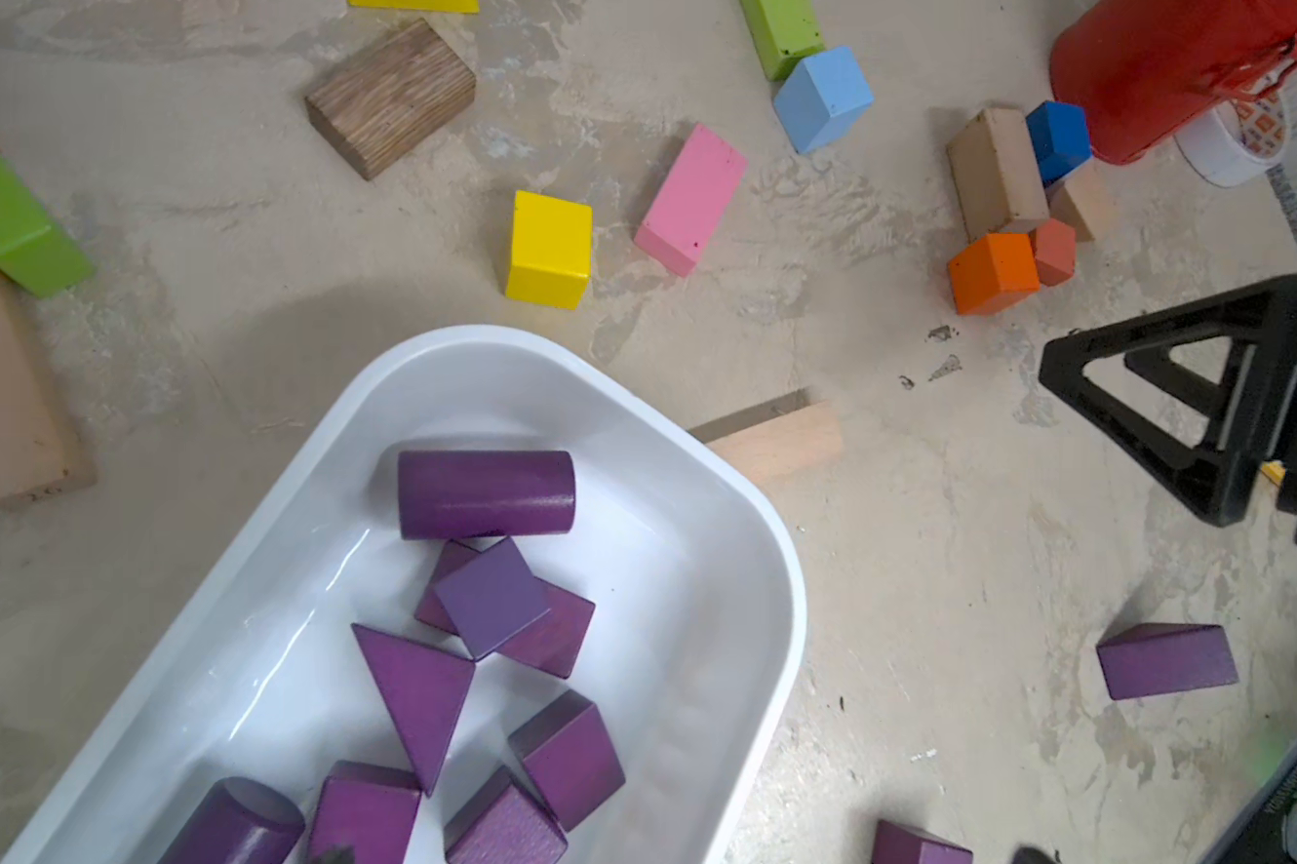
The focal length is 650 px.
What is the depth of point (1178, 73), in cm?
35.1
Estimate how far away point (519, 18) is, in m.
0.286
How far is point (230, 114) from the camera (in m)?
0.241
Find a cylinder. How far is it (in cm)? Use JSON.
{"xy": [465, 491], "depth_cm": 22.2}
